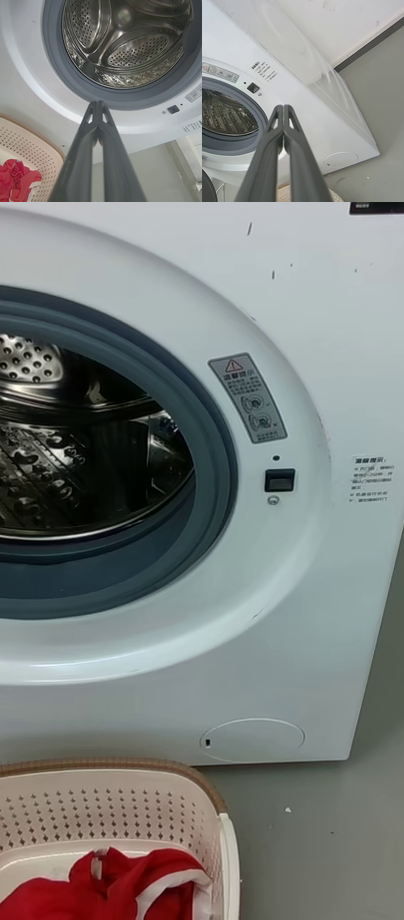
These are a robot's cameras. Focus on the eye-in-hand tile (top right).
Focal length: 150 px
Prompt: Checking: how far is the spot at (398, 93) from my camera right now?
Response: Estimated at 0.649 meters.

Prompt: How far would I have to move to get from the spot at (278, 20) to the spot at (379, 23) in a straight line?
Response: The distance is about 0.582 meters.

Prompt: Depth of the spot at (272, 36) from the viewer?
Response: 0.345 meters from the camera.

Prompt: Depth reading at the spot at (300, 23)?
Response: Around 0.793 meters.

